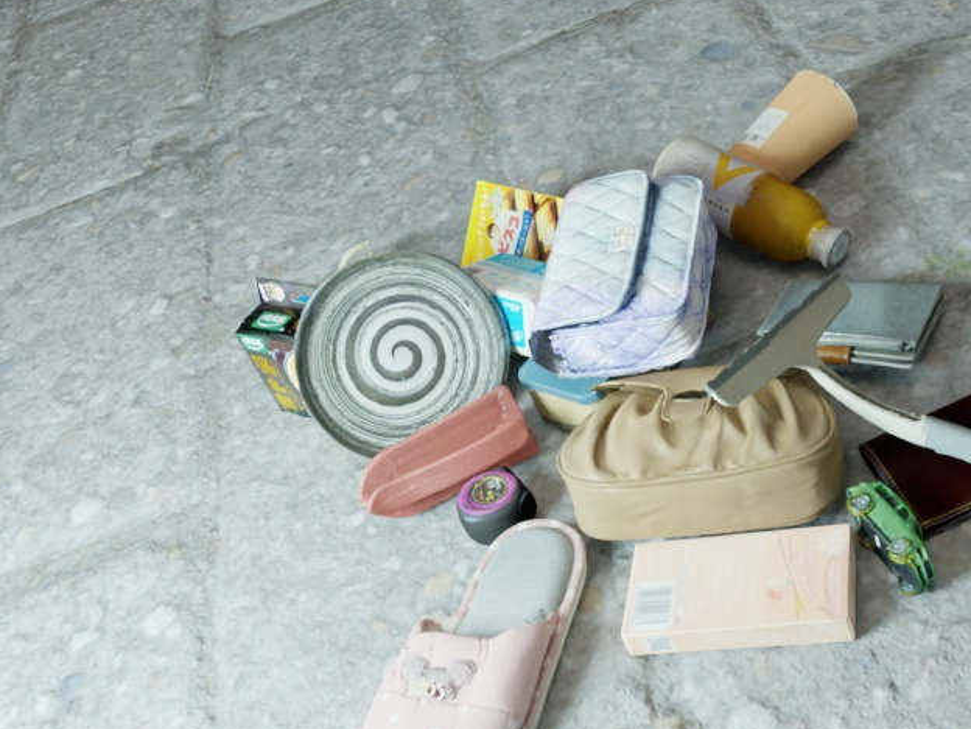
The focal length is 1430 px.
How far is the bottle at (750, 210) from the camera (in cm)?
126.3
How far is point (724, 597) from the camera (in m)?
0.967
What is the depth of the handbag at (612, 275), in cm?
115.9
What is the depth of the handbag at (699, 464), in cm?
104.7
